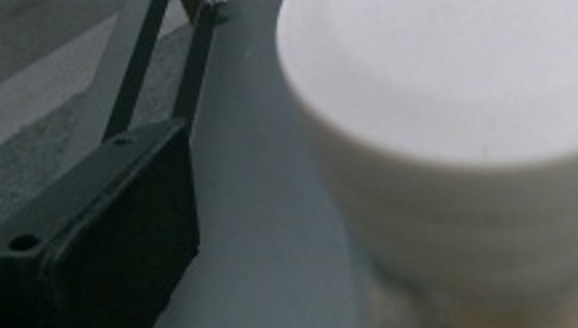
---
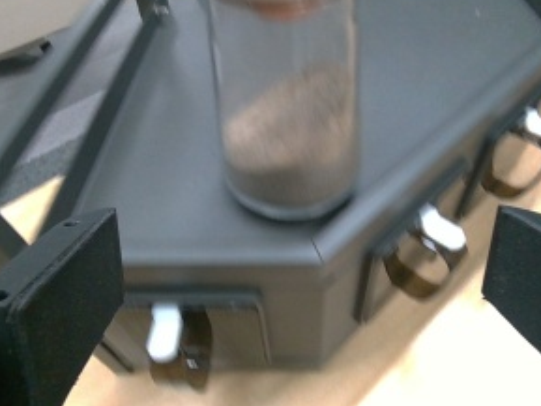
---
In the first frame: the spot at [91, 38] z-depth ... 5.6 feet
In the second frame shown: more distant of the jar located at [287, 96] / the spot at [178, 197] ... the spot at [178, 197]
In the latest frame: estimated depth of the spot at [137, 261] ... 0.5 feet
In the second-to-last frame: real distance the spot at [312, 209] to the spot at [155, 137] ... 0.5 feet
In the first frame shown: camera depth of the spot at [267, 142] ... 0.9 feet
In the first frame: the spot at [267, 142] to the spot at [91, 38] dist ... 5.2 feet
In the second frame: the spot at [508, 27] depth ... 0.9 feet
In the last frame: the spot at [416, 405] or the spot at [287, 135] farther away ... the spot at [416, 405]
